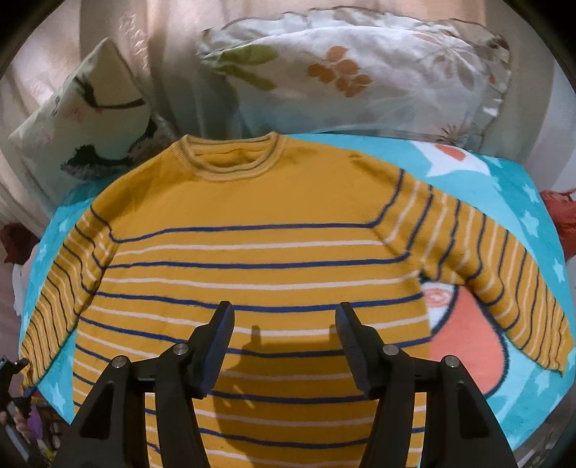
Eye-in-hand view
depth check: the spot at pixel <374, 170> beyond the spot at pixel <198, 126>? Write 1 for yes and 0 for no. 0
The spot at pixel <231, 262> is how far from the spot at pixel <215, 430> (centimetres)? 15.8
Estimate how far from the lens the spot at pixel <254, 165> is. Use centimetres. 26.9
